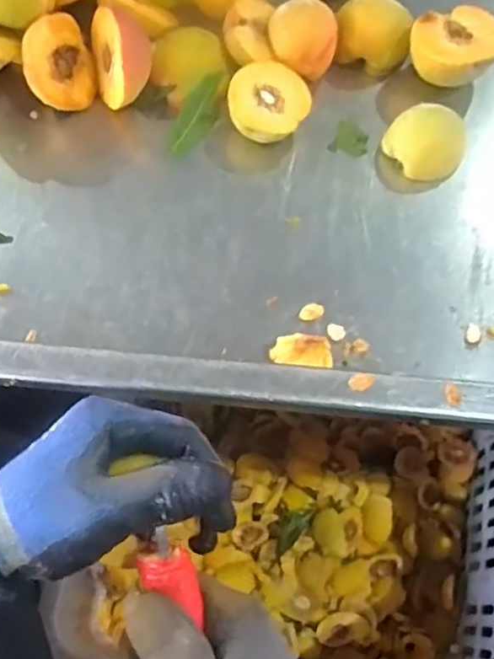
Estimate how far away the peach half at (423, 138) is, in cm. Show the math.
Edges: (380, 144), (466, 143)
Physical span ≈ 5.9 cm
Span in the image = sqrt((466 - 380)^2 + (144 - 143)^2) = 86 px
Focal length ≈ 620 px
Depth = focal length * physical span / span in the image = 620 * 5.9 / 86 = 42.5 cm
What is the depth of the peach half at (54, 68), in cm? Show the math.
Edges: (58, 12), (58, 111)
Physical span ≈ 7.2 cm
Span in the image = 111 - 12 = 99 px
Depth = focal length * physical span / span in the image = 620 * 7.2 / 99 = 45.1 cm
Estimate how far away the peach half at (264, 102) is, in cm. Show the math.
Edges: (227, 102), (312, 102)
Physical span ≈ 6.1 cm
Span in the image = 312 - 227 = 85 px
Depth = focal length * physical span / span in the image = 620 * 6.1 / 85 = 44.5 cm
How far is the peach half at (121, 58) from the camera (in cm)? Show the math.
Edges: (101, 4), (119, 110)
Physical span ≈ 7.7 cm
Span in the image = sqrt((119 - 101)^2 + (110 - 4)^2) = 108 px
Depth = focal length * physical span / span in the image = 620 * 7.7 / 108 = 44.2 cm
